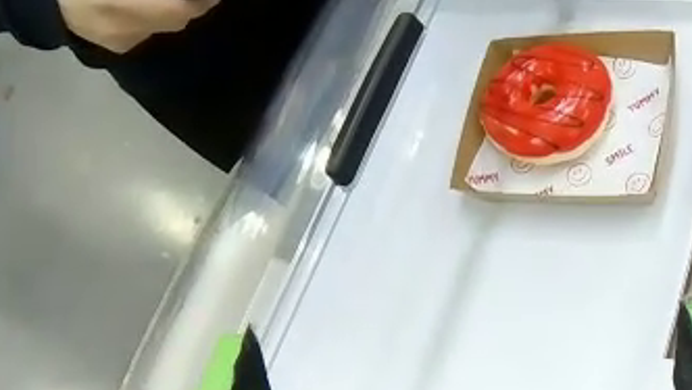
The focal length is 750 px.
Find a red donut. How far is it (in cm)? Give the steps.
Position in the image: (547, 101)
Endpoints: (491, 85), (604, 122)
Apparent size = sqrt((604 - 491)^2 + (122 - 85)^2) = 119 px
Physical size: about 8.5 cm
Distance from the camera = focal length * physical size / apparent size = 750 * 8.5 / 119 = 53.6 cm
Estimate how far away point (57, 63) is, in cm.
269.0
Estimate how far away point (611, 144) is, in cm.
49.8
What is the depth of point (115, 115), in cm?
233.2
